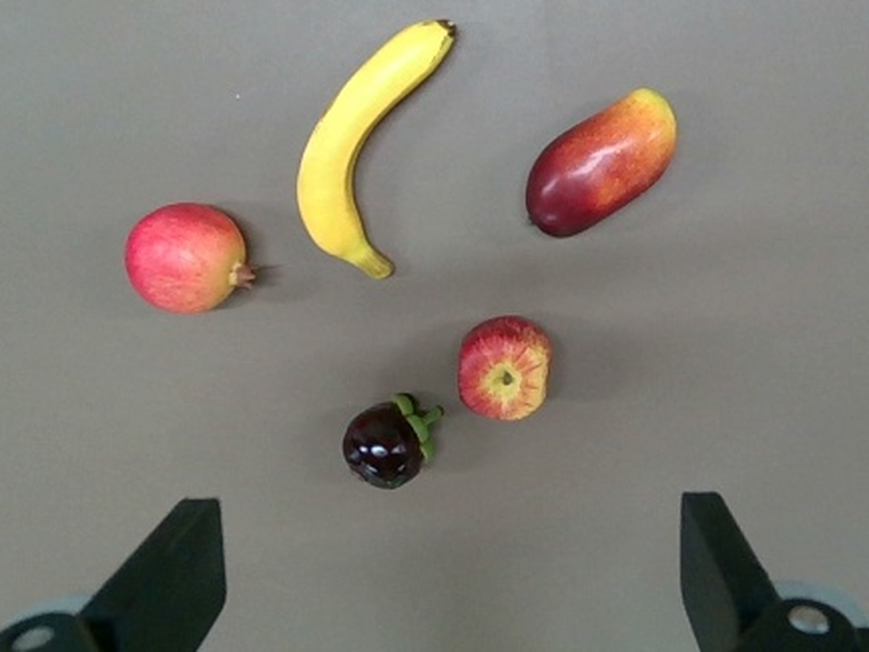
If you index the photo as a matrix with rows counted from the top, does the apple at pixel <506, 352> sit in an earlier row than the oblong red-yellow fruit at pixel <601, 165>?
no
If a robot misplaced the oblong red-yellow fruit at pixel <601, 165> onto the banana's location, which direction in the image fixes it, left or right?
right
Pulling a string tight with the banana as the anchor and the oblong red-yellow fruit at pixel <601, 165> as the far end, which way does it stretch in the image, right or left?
right
